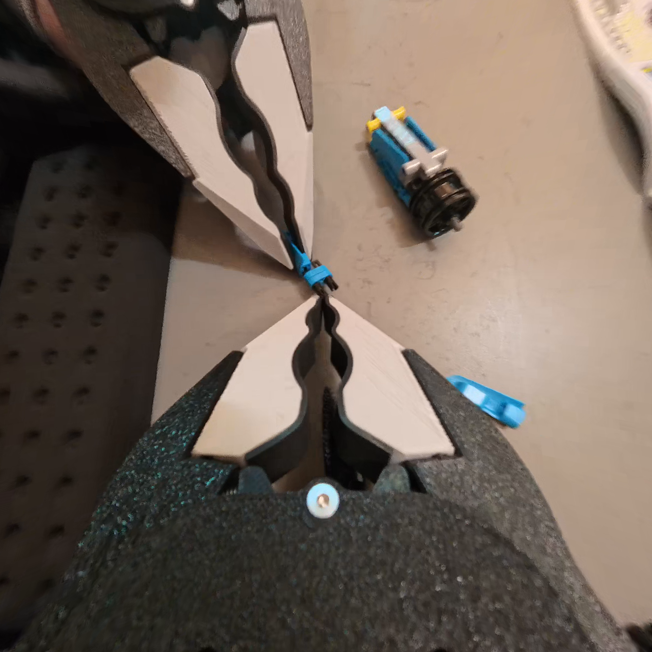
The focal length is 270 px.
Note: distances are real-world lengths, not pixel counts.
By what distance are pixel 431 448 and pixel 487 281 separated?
0.129 m

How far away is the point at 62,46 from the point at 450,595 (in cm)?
26.5

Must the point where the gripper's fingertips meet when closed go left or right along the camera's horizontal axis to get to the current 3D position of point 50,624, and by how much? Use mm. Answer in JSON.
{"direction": "left", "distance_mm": 40}

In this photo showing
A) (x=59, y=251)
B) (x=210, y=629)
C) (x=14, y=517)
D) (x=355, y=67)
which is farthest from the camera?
(x=355, y=67)

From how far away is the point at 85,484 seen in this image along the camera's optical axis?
13.7 centimetres

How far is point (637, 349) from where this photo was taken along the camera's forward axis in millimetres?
142

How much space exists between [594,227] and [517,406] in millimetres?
116

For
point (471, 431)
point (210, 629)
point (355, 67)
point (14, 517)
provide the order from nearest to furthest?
point (210, 629) < point (471, 431) < point (14, 517) < point (355, 67)

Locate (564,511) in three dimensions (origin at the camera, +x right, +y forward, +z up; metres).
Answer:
(0.114, 0.130, -0.088)

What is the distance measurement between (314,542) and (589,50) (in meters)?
0.320

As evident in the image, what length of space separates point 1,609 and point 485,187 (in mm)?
335

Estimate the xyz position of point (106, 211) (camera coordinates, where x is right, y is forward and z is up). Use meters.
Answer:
(-0.139, 0.174, 0.073)

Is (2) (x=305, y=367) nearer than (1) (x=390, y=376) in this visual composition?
No

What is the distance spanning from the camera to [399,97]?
194 mm

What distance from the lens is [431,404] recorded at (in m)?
0.075

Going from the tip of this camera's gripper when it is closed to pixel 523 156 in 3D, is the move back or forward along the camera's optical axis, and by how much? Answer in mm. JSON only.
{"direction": "forward", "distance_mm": 22}

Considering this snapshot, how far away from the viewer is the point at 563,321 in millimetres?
149

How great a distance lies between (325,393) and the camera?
15.4 centimetres

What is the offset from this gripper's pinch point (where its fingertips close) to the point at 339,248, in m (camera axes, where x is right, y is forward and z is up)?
(0.009, 0.021, 0.034)

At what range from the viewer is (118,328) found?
15.6 centimetres

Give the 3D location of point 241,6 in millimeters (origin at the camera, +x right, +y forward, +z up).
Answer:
(-35, 113, 132)

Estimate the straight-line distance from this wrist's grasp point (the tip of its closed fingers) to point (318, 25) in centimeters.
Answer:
23.4

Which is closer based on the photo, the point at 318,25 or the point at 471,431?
the point at 471,431

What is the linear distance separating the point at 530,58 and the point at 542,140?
6.8 centimetres

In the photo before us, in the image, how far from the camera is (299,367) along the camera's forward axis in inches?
3.87

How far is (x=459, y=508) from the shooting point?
0.165ft

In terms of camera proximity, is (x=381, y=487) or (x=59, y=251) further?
(x=59, y=251)
